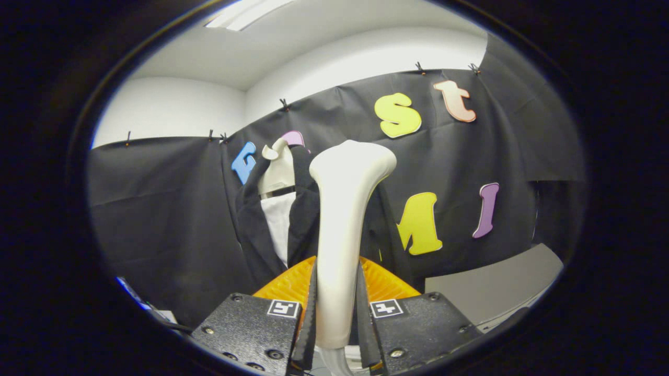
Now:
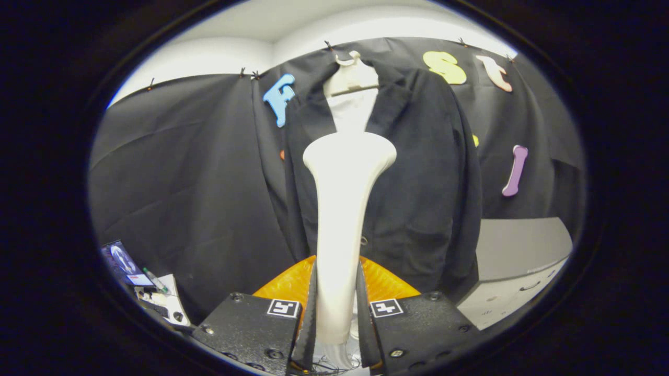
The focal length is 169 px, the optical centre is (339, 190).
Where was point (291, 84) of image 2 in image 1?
[253, 154]
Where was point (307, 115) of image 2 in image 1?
[243, 216]
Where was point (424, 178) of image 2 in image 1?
hidden
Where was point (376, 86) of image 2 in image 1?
[291, 189]
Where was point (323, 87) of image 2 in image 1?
[258, 185]
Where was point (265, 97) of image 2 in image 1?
[233, 166]
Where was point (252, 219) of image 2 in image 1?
[233, 279]
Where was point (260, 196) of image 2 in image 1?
[237, 259]
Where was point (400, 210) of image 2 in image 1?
hidden
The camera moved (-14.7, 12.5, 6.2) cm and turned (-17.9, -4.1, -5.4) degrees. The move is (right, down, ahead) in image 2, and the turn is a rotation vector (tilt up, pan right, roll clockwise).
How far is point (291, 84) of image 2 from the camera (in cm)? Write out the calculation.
Match in image 1: (253, 154)
Lens distortion: too large to triangulate
Estimated depth ≈ 76.3 cm
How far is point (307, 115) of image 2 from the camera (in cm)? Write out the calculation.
Match in image 1: (243, 216)
Lens distortion: too large to triangulate
Estimated depth ≈ 33.4 cm
